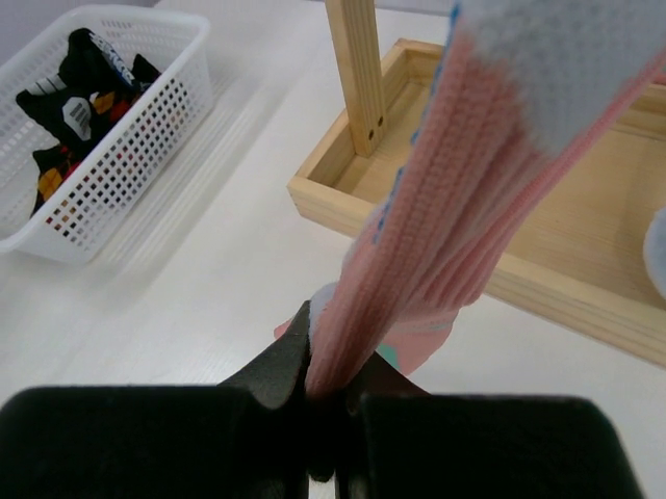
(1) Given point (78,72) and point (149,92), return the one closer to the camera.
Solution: point (149,92)
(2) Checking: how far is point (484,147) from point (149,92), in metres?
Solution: 0.440 m
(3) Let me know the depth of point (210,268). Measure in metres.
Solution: 0.423 m
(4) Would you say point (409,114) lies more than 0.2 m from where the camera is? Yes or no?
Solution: yes
